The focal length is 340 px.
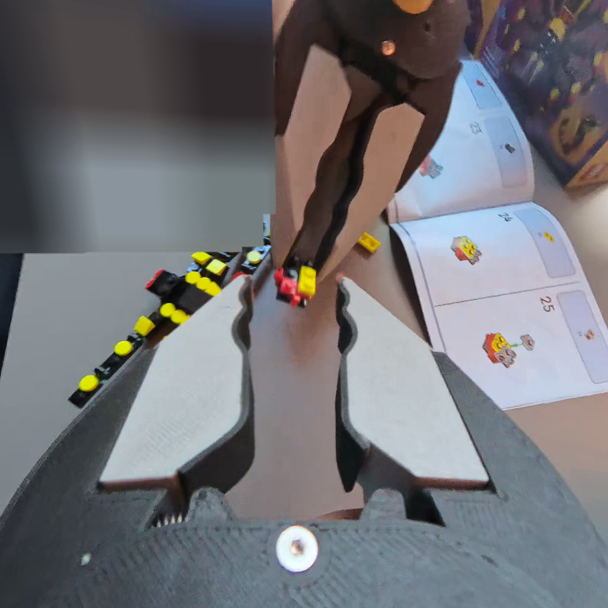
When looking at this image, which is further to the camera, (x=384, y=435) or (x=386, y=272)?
(x=386, y=272)

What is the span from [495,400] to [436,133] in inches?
5.81

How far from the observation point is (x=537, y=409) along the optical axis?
190 mm

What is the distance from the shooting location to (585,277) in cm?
22.5

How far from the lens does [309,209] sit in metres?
0.209

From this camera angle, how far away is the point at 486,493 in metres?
0.061

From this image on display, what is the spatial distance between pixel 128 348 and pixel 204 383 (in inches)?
5.12

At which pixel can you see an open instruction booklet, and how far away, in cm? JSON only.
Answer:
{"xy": [507, 302], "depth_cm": 21.3}

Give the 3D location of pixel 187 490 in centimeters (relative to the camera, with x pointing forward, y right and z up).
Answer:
(6.2, -2.2, -3.5)

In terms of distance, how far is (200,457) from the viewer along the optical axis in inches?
2.54

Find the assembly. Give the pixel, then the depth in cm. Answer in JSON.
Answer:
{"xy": [296, 286], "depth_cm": 17.4}

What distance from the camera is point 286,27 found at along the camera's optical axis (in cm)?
15.2

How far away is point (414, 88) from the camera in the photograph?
177mm

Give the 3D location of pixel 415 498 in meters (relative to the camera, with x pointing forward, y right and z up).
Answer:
(0.063, 0.020, -0.036)

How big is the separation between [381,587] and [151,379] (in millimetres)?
64

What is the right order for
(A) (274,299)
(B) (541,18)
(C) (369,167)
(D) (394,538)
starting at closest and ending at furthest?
(D) (394,538)
(C) (369,167)
(A) (274,299)
(B) (541,18)

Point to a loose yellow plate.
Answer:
(369, 242)

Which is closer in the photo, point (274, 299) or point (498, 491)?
point (498, 491)

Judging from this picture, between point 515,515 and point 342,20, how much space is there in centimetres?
18.8

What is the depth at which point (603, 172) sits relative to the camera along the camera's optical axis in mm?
245
